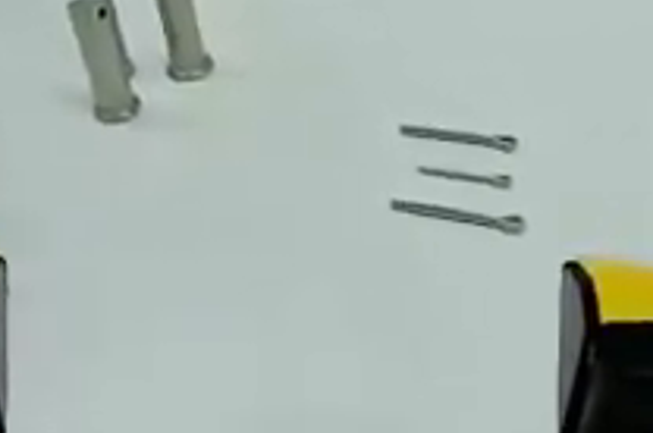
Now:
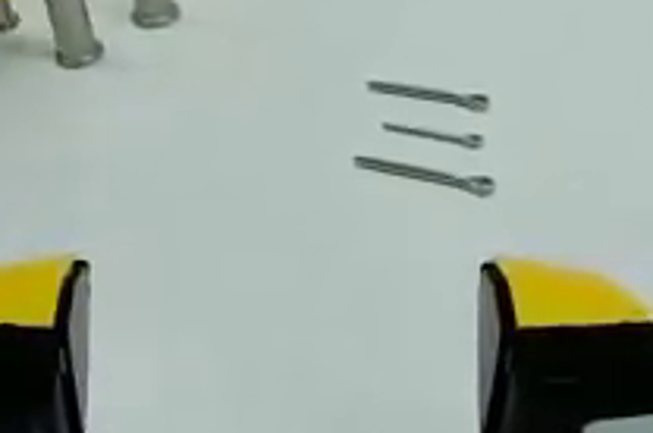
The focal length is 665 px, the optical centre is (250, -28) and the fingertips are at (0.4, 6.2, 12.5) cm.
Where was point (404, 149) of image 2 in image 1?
[439, 191]
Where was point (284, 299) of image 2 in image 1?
[328, 340]
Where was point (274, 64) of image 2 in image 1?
[308, 113]
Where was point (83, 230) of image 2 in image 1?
[125, 279]
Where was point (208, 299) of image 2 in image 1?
[254, 342]
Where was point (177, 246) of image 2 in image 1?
[222, 292]
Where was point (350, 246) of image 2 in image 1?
[389, 287]
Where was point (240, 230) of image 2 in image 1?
[282, 275]
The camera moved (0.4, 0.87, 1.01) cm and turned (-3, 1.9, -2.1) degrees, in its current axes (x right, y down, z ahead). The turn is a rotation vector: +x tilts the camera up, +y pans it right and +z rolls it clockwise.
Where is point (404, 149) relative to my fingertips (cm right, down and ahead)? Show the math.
Match in image 1: (439, 191)
Lens distortion: too large to triangulate
Depth by eye ~ 24.6 cm
Right of the camera ~ 6.0 cm
Down from the camera ~ 6.9 cm
From the fingertips = (right, down, depth) - fingertips = (6.0, 6.9, 24.6) - (0.4, 6.2, 12.5) = (5.6, 0.7, 12.1) cm
Between the fingers? no
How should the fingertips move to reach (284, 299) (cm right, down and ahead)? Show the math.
Match in image 1: (328, 340)
Lens distortion: too large to triangulate
Depth by eye ~ 19.0 cm
Right of the camera ~ 1.1 cm
Down from the camera ~ 10.2 cm
From the fingertips = (right, down, depth) - fingertips = (1.1, 10.2, 19.0) - (0.4, 6.2, 12.5) = (0.7, 4.0, 6.5) cm
Between the fingers? no
